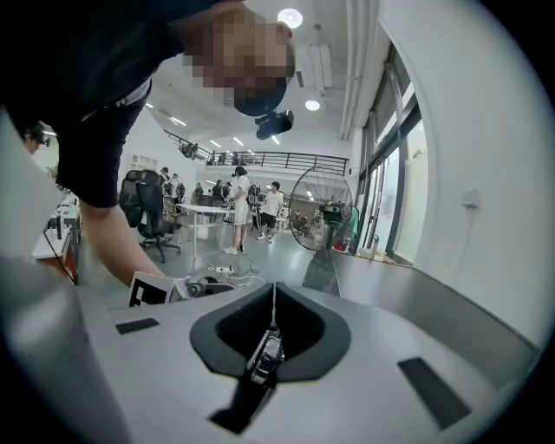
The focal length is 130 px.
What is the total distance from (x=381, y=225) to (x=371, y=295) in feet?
6.974

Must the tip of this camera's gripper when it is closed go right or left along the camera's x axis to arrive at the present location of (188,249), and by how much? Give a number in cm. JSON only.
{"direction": "left", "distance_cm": 166.0}

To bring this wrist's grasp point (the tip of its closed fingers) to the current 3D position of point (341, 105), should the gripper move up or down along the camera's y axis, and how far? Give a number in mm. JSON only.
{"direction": "up", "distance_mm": 3857}

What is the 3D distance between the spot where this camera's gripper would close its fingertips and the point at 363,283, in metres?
0.279

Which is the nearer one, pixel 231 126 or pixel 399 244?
pixel 399 244

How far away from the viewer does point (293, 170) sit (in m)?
4.976

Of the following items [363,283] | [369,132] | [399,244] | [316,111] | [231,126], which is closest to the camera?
[363,283]

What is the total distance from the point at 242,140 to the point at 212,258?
5.664m

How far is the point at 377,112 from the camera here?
2.354m

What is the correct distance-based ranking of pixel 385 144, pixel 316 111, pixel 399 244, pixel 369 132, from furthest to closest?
1. pixel 316 111
2. pixel 369 132
3. pixel 385 144
4. pixel 399 244

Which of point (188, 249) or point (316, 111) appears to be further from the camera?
point (316, 111)

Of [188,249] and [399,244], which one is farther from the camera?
[188,249]

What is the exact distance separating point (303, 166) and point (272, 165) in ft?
4.151

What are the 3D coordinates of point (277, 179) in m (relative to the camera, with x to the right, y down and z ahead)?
(-0.030, -1.634, 5.270)

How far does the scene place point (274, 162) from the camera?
5.232 meters

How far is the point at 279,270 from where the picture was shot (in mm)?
2100

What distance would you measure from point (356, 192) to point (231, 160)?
512.2 cm

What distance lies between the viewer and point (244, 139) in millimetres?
5563

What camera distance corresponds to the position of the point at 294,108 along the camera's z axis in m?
4.200

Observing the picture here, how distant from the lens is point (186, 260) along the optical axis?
1.827 metres

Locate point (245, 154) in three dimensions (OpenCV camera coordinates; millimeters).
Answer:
(-1442, -2906, 5555)

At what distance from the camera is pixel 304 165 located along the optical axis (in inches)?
190.68

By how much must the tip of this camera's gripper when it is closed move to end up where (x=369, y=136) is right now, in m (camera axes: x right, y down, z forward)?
(2.580, -2.362, 2.800)

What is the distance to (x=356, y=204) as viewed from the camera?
3382 mm

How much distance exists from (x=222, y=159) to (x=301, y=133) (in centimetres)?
360.2

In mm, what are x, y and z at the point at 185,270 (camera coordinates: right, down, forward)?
(-1321, 730, 1596)

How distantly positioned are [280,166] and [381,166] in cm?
382.9
